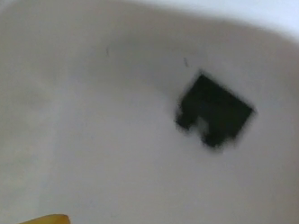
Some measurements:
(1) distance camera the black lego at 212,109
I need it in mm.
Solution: Somewhere near 152 mm.
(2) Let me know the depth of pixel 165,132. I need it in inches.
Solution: I'd say 7.1 in.
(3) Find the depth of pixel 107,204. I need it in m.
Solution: Roughly 0.178 m from the viewpoint.
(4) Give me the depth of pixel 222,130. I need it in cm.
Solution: Close to 15.1 cm.
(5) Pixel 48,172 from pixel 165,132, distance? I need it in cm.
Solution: It comes to 6.1 cm.
